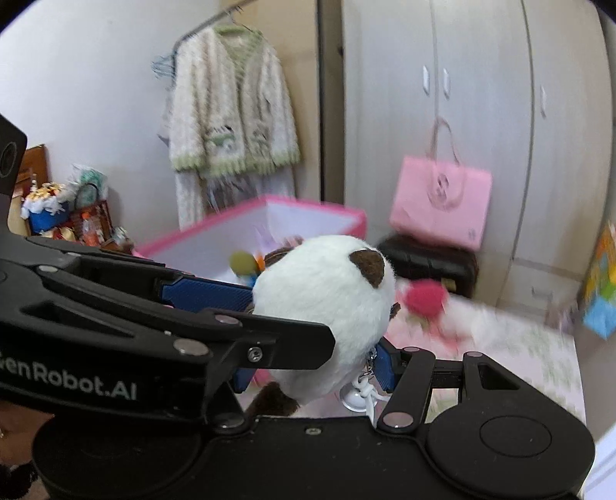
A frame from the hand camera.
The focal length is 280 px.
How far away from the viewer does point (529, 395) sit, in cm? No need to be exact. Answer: 5 centimetres
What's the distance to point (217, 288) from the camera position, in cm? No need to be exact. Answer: 14 centimetres
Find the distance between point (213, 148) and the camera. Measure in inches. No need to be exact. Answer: 38 inches
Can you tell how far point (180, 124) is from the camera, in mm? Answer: 848 millimetres
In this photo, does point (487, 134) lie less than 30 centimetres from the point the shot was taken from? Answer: no
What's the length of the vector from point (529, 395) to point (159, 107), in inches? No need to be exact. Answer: 69 inches
